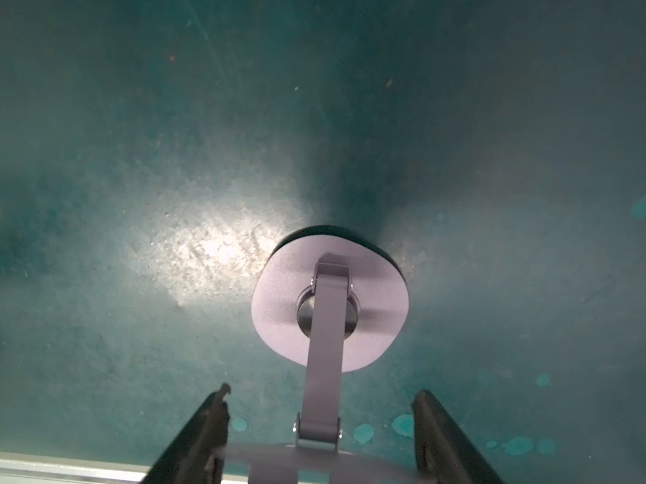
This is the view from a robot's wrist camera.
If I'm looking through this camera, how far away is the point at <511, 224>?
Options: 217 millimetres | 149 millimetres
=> 149 millimetres
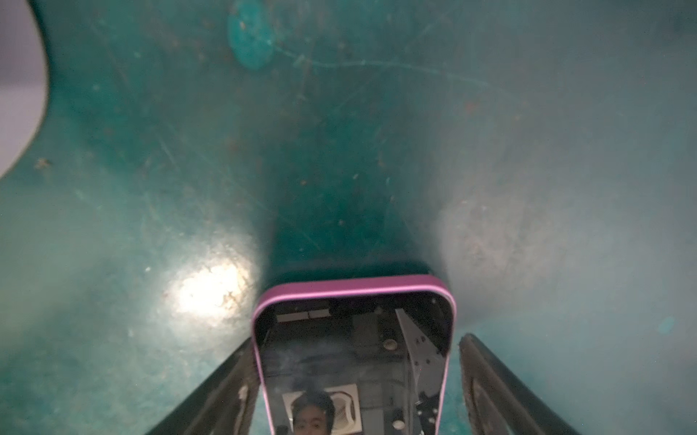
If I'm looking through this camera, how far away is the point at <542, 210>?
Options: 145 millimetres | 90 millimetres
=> 90 millimetres
